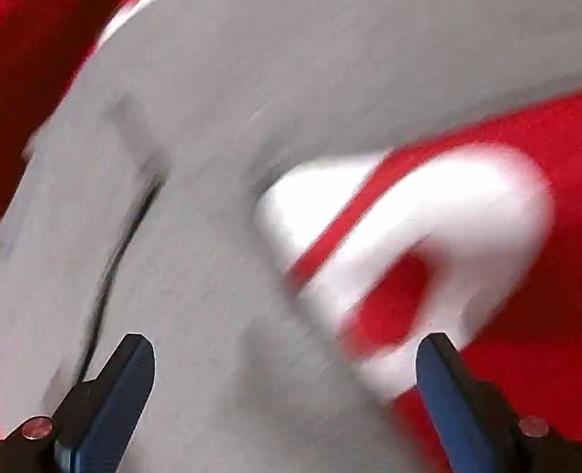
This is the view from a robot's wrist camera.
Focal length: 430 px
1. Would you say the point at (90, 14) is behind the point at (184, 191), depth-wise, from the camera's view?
yes
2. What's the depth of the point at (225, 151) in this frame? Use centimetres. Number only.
21.9
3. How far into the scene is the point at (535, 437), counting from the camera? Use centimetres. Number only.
7.3
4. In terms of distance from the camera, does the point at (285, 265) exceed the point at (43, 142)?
no
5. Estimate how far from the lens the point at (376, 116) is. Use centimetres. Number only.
17.6
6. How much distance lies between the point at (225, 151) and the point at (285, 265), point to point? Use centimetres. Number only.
6.9
